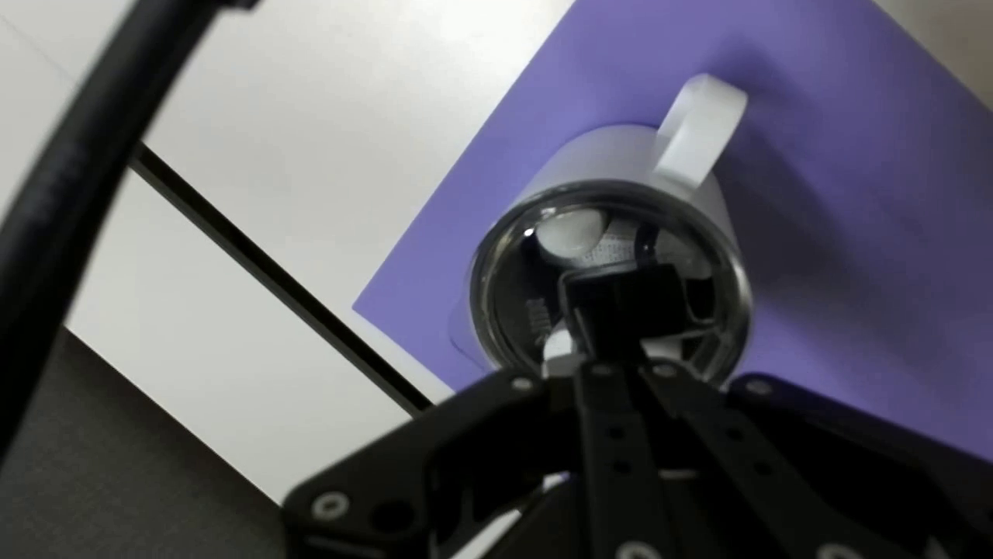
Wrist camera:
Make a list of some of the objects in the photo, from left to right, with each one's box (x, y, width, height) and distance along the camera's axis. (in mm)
- purple paper sheet: [355, 0, 638, 459], 225 mm
- white mug: [468, 75, 283, 309], 159 mm

